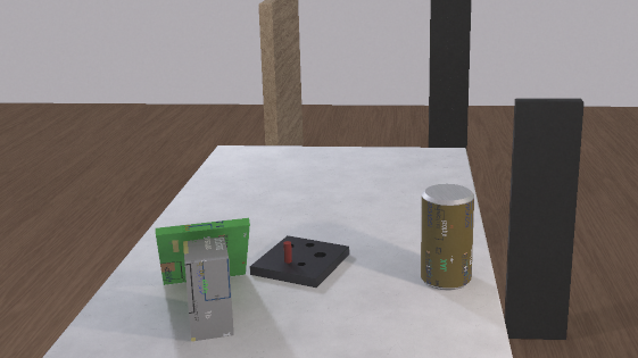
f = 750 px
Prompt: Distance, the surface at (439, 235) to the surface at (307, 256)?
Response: approx. 7.8 inches

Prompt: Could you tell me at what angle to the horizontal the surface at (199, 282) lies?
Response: approx. 90°

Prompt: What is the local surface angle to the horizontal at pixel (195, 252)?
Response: approx. 0°

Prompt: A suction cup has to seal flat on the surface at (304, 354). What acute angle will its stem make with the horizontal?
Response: approx. 90°

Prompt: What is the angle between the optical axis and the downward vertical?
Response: approx. 70°

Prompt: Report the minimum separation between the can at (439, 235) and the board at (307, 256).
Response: approx. 4.5 inches

